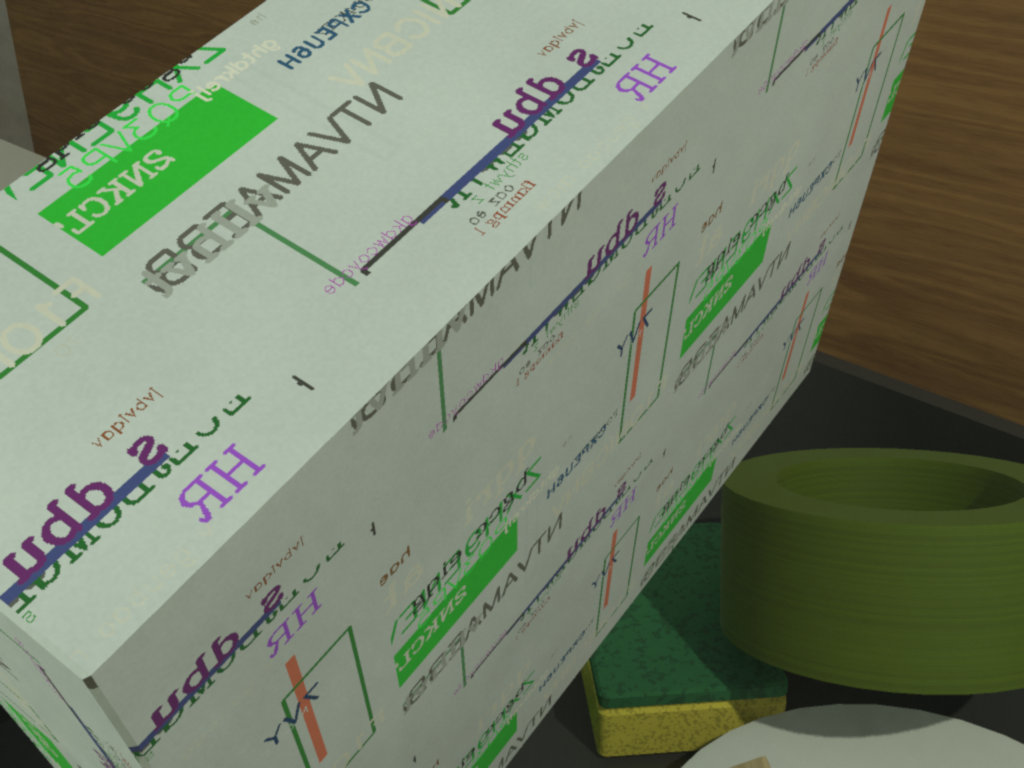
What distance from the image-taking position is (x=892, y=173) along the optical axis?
748mm

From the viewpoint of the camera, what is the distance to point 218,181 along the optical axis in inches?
6.67

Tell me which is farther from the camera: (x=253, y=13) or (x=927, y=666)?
(x=927, y=666)

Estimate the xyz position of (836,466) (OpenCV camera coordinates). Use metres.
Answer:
(0.111, 0.028, 0.432)

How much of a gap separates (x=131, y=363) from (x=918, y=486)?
337 mm

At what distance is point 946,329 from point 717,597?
389 millimetres

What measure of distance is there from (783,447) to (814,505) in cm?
15.9

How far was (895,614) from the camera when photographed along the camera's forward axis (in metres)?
0.347

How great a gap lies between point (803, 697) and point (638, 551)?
15.6 centimetres

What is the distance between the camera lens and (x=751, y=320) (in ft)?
0.929

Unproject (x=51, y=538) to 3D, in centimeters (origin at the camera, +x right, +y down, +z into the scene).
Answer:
(-5.0, 1.7, 13.7)

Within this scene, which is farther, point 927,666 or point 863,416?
point 863,416

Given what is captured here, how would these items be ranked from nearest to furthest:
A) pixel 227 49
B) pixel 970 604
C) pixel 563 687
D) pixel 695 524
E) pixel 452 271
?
pixel 452 271 → pixel 227 49 → pixel 563 687 → pixel 970 604 → pixel 695 524

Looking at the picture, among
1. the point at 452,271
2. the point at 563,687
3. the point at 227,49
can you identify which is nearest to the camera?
the point at 452,271

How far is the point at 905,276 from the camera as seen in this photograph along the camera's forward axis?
0.765m

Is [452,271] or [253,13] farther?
[253,13]

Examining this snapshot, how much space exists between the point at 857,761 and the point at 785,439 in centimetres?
16.3

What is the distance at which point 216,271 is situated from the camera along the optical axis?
16.0cm

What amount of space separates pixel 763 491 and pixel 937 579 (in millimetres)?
60

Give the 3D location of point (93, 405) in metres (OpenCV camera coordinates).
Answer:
(-0.049, 0.003, 0.147)

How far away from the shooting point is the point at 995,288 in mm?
726

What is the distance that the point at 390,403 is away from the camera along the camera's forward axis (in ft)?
0.502

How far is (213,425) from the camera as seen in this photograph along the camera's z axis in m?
0.146
